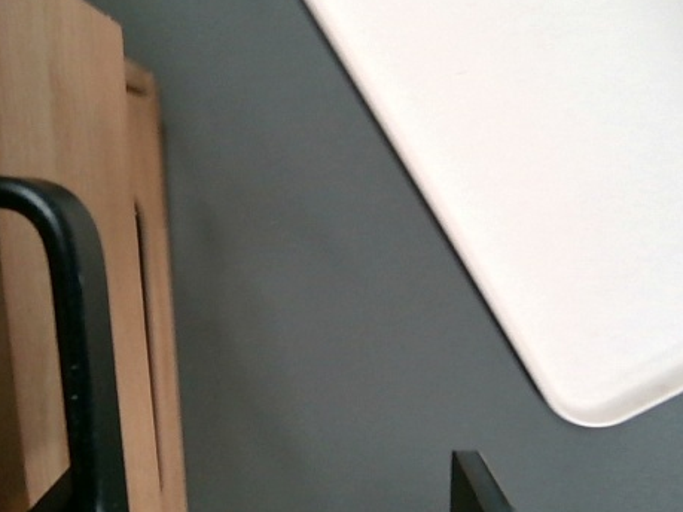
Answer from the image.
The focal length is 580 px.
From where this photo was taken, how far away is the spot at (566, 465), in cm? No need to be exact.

around 40 cm

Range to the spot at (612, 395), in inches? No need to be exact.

around 15 in

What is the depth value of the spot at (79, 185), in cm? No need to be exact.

around 20 cm

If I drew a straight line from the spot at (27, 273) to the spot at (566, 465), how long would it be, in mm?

around 370 mm

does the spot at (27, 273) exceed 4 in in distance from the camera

yes

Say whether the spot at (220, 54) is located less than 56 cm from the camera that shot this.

yes

